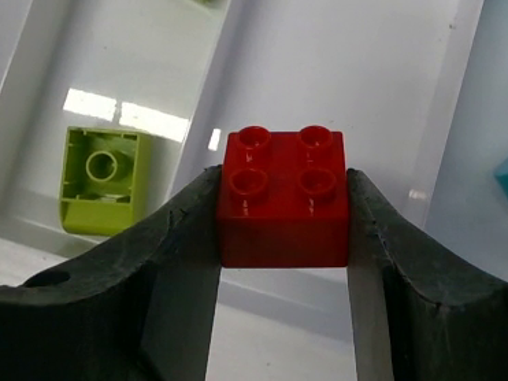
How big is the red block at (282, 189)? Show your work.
Actual span: about 3.5 cm
Edge pixels: (282, 133), (282, 266)
Span in the image = 266 - 133 = 133 px
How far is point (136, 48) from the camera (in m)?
0.254
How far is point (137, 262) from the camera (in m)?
0.084
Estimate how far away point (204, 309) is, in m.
0.115
